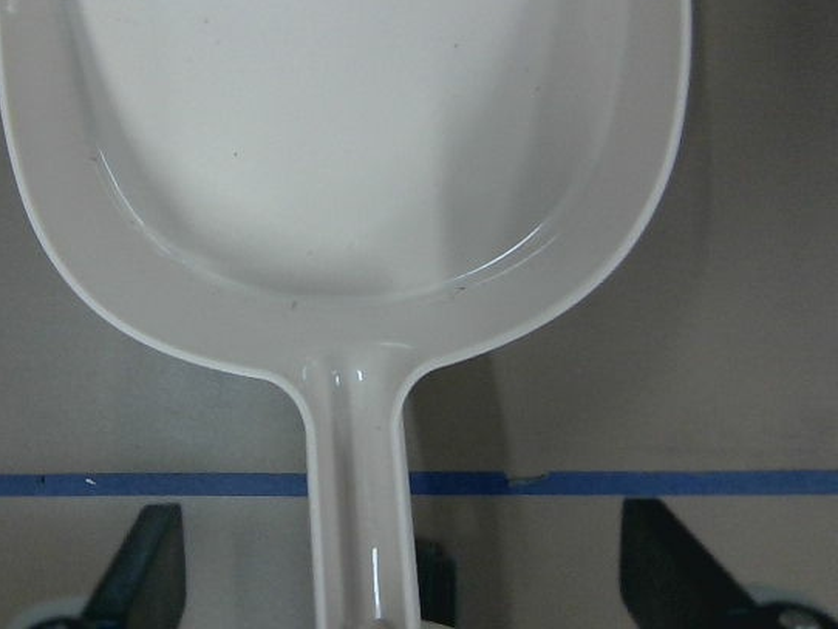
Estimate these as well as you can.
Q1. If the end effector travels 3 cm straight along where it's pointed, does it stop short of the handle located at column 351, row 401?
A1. yes

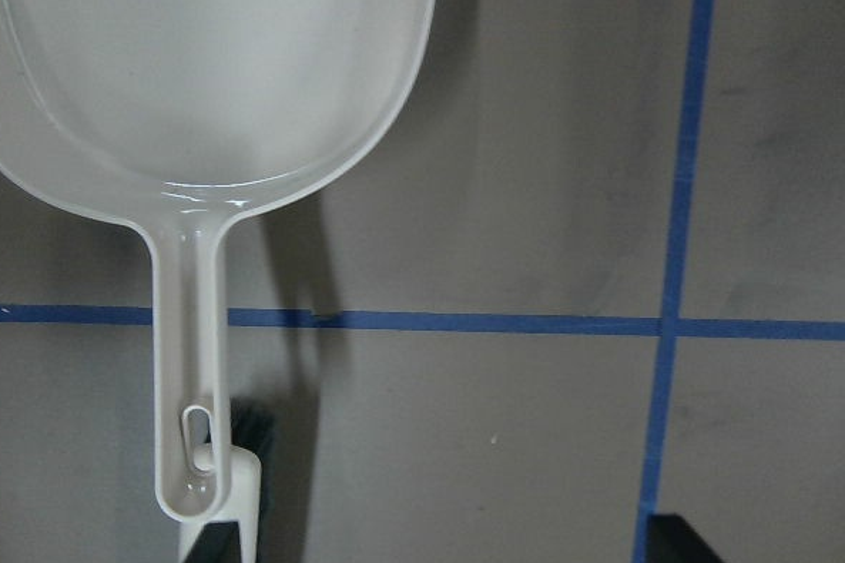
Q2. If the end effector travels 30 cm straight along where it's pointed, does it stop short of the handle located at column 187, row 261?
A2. no

